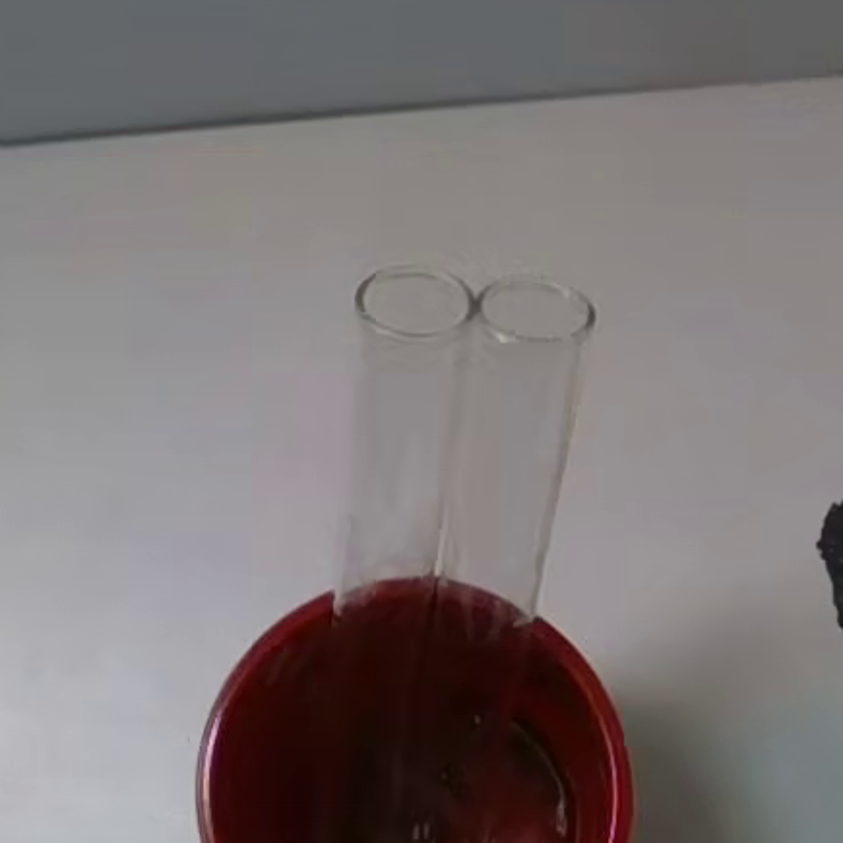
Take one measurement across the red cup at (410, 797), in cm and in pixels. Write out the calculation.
Real span ≈ 8.2 cm
Edge pixels: (198, 797), (632, 797)
Apparent span = 632 - 198 = 434 px
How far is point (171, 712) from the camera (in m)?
0.351
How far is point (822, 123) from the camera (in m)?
0.357
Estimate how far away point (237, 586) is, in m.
0.358
